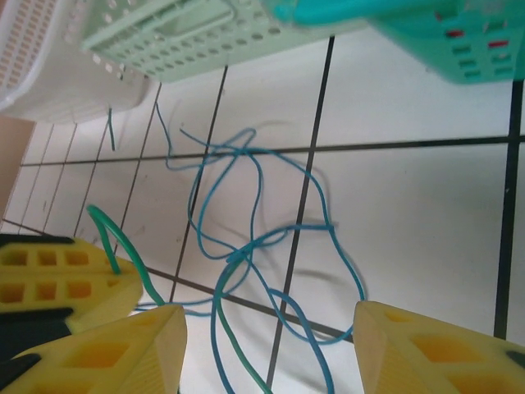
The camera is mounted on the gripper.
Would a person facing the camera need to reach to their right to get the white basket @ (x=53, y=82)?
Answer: yes
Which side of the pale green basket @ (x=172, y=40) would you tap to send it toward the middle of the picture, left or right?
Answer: left
